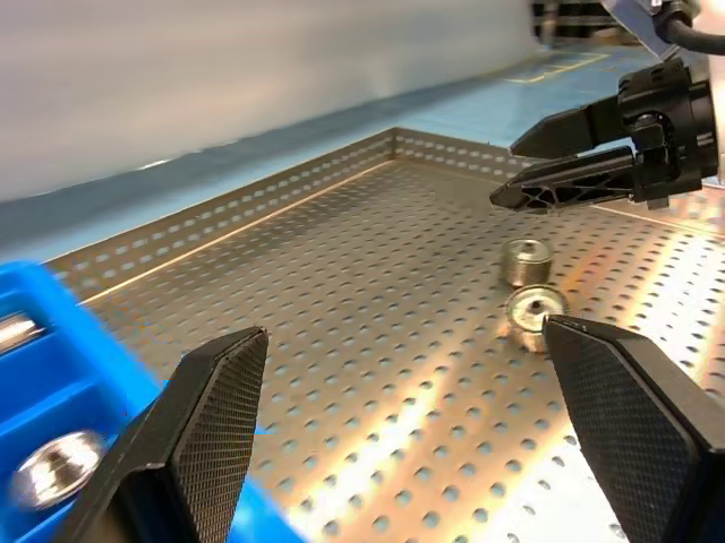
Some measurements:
1. The point at column 155, row 447 or the point at column 606, row 273, which one's closer?
The point at column 155, row 447
2. The point at column 704, row 299 or the point at column 130, row 264, which one's closer?
The point at column 704, row 299
3. The point at column 269, row 177 or the point at column 205, row 322, which one's closer?
The point at column 205, row 322
4. Give me the range from the camera to the point at column 459, row 381.
26.6 cm
